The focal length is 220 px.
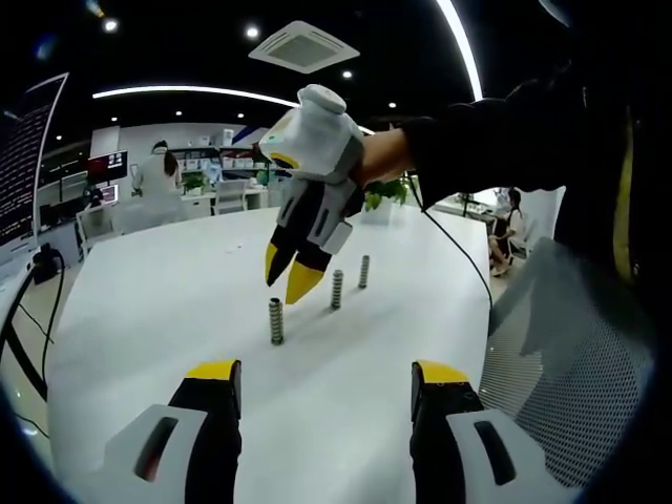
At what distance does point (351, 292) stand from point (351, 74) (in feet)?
14.118

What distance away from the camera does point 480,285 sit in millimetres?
417

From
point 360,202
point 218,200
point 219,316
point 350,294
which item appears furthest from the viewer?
point 218,200

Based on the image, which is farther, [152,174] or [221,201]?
[221,201]

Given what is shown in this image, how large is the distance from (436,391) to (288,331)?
0.219 m

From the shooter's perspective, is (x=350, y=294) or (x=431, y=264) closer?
(x=350, y=294)

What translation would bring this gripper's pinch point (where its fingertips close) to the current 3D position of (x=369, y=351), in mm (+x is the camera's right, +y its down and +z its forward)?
(40, 48, 126)

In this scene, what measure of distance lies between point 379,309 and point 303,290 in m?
0.154

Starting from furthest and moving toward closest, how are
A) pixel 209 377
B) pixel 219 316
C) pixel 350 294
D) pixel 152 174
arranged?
pixel 152 174 > pixel 350 294 > pixel 219 316 > pixel 209 377

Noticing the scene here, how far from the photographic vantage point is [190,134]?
399.3 centimetres

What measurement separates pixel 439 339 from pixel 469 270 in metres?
0.333

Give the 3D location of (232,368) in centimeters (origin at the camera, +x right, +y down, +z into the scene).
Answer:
(-5.0, 5.5, 9.5)

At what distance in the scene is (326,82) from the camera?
132.02 inches

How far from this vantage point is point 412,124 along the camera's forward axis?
0.198 m

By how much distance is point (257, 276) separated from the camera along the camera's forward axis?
16.22 inches

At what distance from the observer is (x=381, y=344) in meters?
0.252

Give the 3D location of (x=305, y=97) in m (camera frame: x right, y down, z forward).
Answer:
(-0.021, -0.130, 0.143)

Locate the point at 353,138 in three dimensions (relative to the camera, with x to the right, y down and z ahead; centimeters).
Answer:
(1.9, -10.7, 17.5)

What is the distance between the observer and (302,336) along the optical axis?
0.262 metres

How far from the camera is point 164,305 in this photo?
0.924 ft

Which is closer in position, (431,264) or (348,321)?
(348,321)

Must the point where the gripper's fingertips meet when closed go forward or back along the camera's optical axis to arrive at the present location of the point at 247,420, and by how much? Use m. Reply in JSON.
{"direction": "forward", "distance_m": 0.027}

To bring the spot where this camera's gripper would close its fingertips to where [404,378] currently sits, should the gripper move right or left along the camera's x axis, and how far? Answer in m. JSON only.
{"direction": "right", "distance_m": 0.073}

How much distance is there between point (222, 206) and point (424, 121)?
2988 mm

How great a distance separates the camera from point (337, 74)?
3.022 m

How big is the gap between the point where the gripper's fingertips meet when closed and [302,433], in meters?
0.090

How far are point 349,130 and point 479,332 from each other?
1.032 feet
